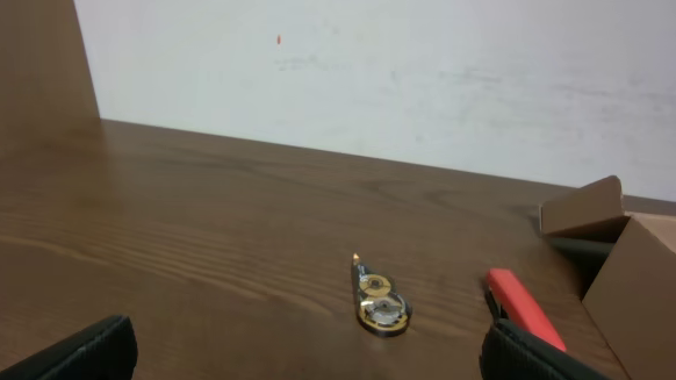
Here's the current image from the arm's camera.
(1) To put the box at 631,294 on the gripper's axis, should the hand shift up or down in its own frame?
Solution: Shift down.
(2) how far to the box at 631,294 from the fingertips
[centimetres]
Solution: Looks like 32.8 cm.
